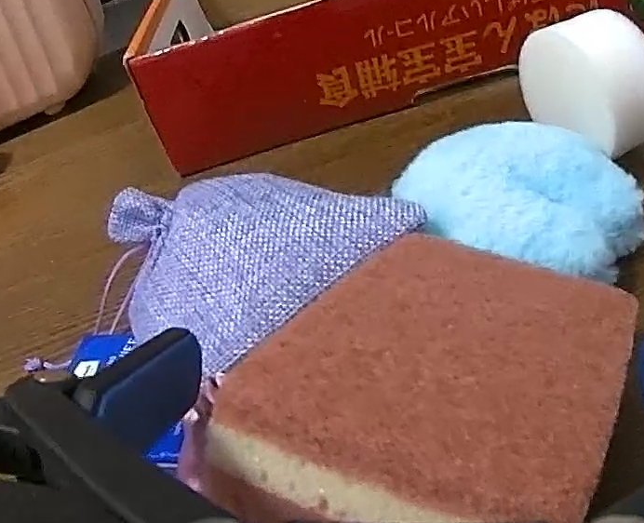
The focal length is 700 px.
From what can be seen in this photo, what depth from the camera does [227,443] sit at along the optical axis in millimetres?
120

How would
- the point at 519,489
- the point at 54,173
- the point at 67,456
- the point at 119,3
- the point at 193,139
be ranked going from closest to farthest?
the point at 67,456 → the point at 519,489 → the point at 193,139 → the point at 54,173 → the point at 119,3

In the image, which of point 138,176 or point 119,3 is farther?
point 119,3

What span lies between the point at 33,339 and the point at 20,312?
2.8 centimetres

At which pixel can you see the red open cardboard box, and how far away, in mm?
(426,62), 334 mm

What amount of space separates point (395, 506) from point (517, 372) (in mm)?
40

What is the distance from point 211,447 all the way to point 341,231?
4.08 inches

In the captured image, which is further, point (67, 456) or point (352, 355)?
point (352, 355)

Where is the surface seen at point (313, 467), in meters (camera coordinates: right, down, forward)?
(-0.002, 0.034, 0.112)

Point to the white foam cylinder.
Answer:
(594, 81)

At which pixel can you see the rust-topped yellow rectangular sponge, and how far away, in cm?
(426, 388), 12.6 cm

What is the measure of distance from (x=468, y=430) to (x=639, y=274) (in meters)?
0.13

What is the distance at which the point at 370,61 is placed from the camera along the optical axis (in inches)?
13.04

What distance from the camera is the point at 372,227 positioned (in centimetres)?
21.1

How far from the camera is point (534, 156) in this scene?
0.729 ft

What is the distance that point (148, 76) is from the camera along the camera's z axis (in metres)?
0.33

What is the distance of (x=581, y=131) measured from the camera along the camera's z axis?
9.91 inches

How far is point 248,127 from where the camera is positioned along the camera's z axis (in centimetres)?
34.8

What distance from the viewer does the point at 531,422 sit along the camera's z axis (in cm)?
11.7

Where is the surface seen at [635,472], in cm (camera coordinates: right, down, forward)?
(7.8, 5.7, 16.1)

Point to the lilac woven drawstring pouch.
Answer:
(249, 248)
